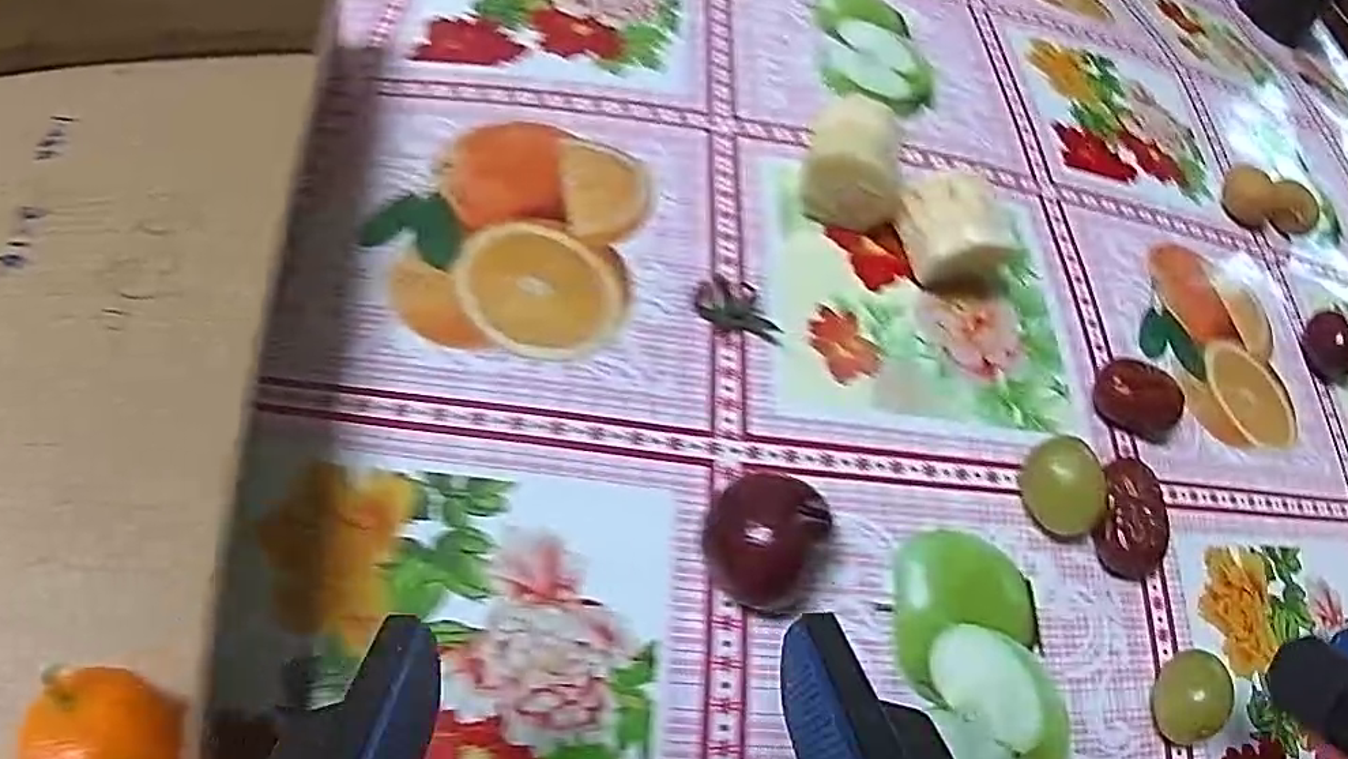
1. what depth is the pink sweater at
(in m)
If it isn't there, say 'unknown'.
unknown
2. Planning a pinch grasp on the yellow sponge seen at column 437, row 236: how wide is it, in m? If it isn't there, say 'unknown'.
unknown
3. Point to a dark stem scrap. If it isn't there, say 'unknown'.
column 735, row 308
